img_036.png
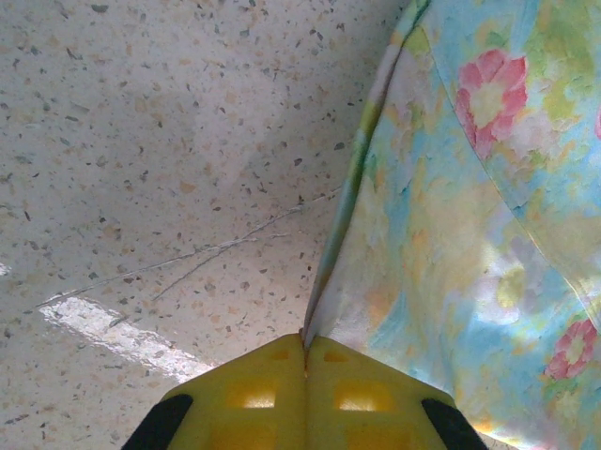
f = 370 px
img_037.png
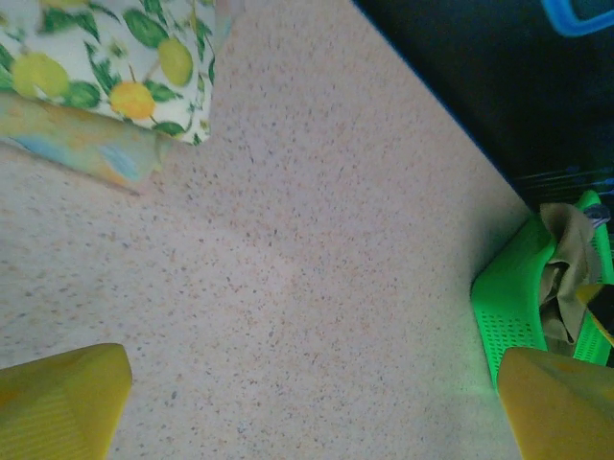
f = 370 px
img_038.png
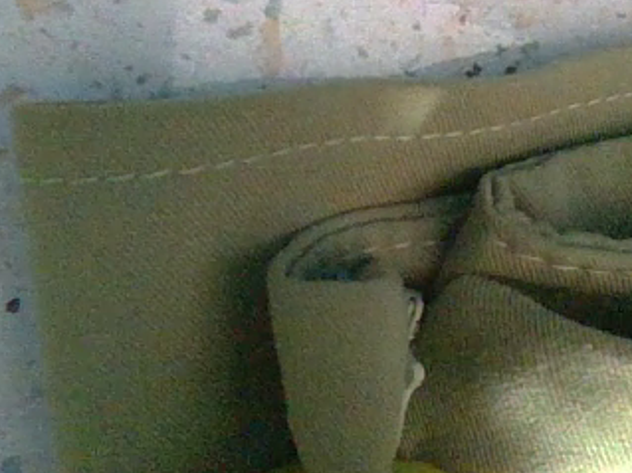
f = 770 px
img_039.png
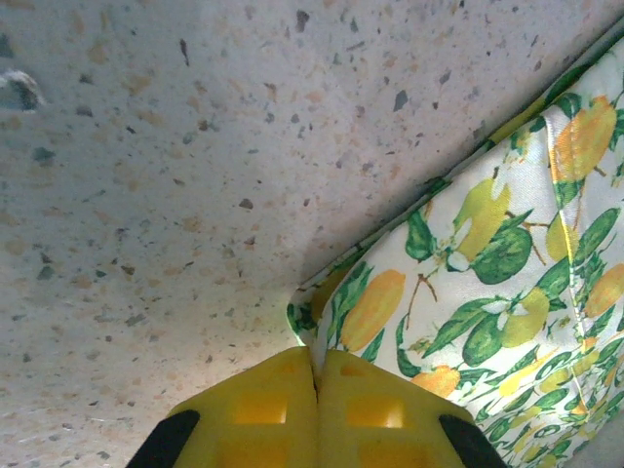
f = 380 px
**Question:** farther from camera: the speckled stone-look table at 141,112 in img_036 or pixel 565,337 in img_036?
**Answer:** pixel 565,337 in img_036

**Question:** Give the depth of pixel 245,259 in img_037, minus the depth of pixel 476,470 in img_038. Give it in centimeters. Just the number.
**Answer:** 20.5

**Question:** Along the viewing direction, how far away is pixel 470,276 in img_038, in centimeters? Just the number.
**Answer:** 8.2

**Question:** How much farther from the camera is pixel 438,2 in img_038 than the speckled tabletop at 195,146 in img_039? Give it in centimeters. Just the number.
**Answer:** 2.1

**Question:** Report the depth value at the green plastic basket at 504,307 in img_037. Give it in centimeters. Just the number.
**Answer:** 46.8

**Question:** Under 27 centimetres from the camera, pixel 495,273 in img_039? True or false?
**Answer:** True

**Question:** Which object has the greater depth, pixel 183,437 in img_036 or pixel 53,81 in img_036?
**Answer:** pixel 53,81 in img_036

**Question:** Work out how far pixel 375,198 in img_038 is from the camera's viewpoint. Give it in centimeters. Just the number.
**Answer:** 8.4

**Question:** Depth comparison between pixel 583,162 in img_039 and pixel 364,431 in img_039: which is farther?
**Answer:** pixel 583,162 in img_039

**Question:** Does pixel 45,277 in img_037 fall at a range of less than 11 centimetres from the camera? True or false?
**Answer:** False

